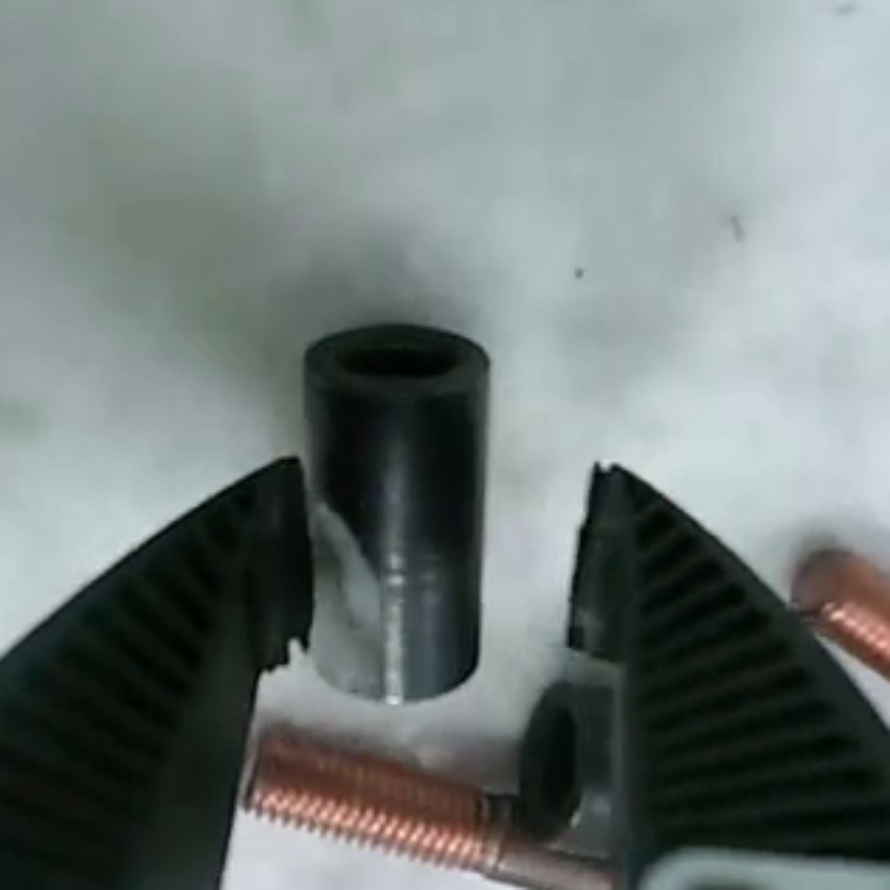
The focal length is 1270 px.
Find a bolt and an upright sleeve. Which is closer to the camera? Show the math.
Bolt: at (364, 795), depth ≈ 15.6 cm
Upright sleeve: at (398, 474), depth ≈ 12.7 cm
Comparison: 12.7 < 15.6
Answer: upright sleeve
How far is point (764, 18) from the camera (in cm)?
13.4
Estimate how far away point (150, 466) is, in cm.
14.7
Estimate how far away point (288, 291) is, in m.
0.141
